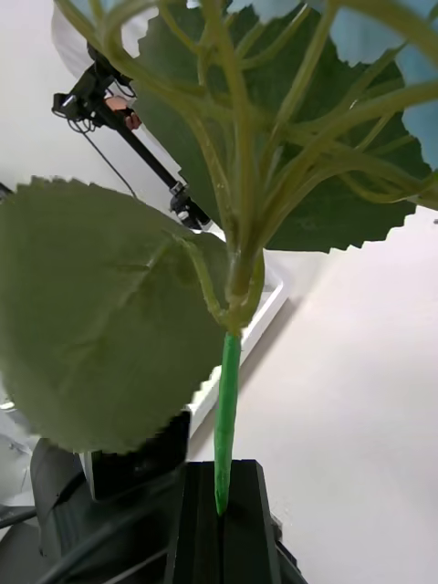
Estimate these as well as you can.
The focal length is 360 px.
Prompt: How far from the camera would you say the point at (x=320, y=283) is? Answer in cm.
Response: 54.5

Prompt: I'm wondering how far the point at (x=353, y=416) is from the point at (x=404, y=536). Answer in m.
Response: 0.115

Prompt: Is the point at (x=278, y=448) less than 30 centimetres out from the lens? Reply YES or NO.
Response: NO.

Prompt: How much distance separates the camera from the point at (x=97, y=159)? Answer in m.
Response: 1.432

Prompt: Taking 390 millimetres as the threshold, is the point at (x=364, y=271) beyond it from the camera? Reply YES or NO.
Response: YES.

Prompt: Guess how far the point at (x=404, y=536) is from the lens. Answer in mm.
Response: 301

